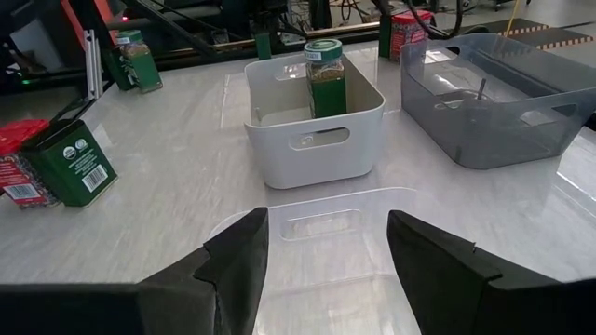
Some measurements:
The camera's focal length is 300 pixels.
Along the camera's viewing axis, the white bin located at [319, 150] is 298 millimeters out.
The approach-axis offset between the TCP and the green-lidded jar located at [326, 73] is 275 millimeters.
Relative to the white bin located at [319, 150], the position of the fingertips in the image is lower.
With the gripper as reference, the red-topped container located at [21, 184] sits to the left.
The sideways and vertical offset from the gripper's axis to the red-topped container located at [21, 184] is 313 millimeters to the left and 74 millimeters down.
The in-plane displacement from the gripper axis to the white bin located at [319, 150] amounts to 10 millimeters to the right and 32 millimeters down.
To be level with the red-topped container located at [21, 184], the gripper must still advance 200 millimeters.
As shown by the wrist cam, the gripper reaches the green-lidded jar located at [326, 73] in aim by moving up.
